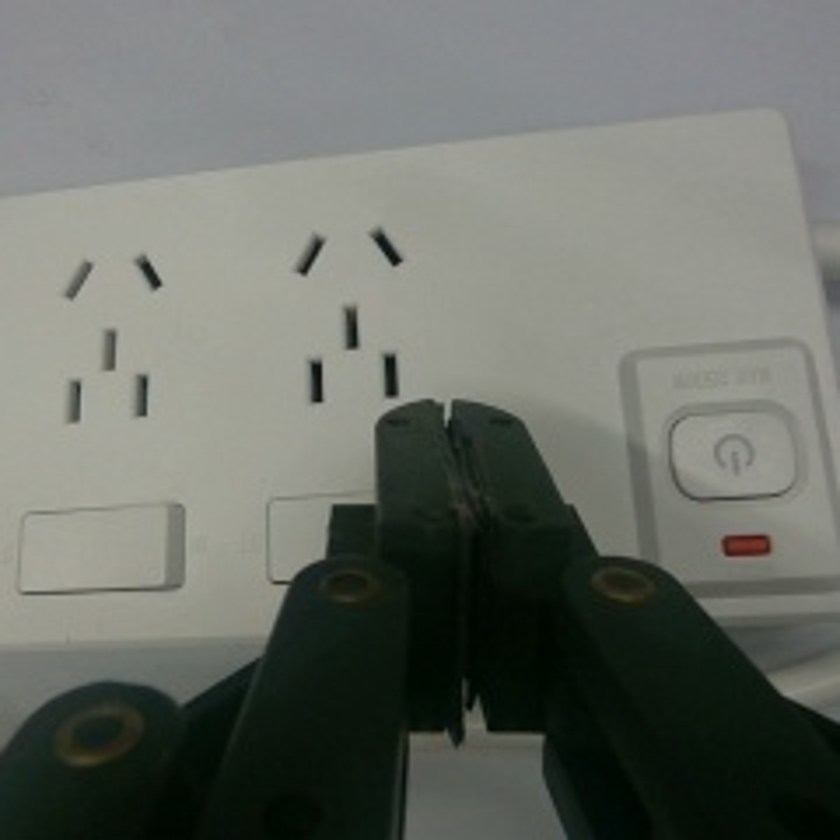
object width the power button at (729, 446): 18 mm.
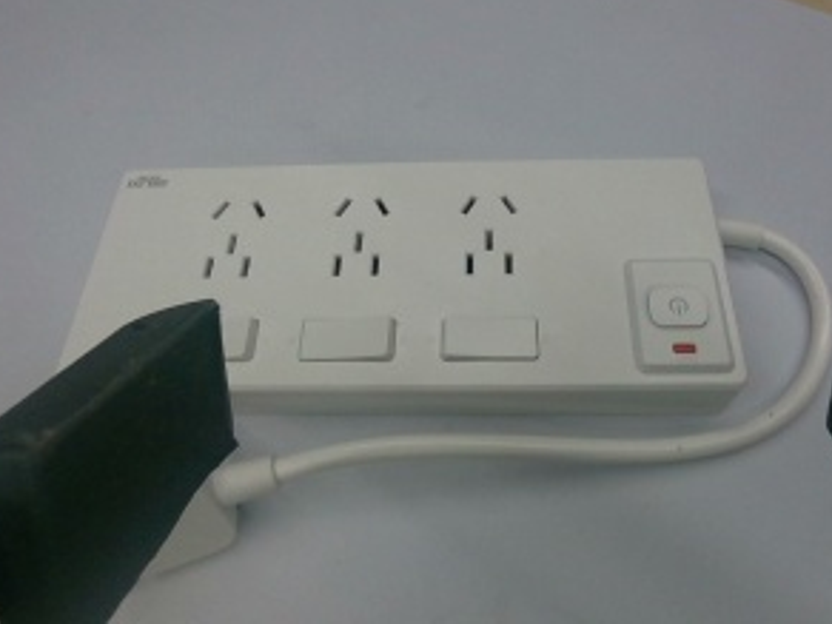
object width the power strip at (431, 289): 88 mm.
